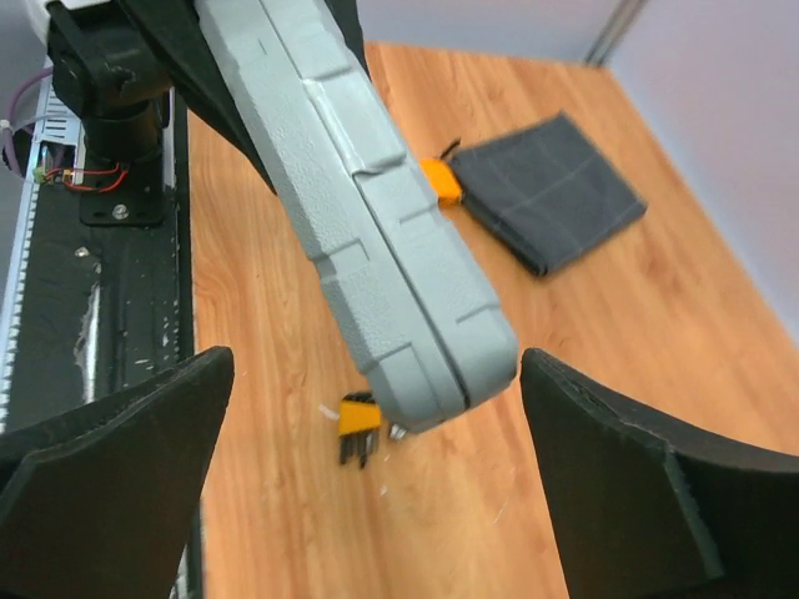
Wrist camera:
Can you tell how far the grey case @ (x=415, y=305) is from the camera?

0.142 meters.

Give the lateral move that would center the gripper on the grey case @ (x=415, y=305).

Right 0.012 meters.

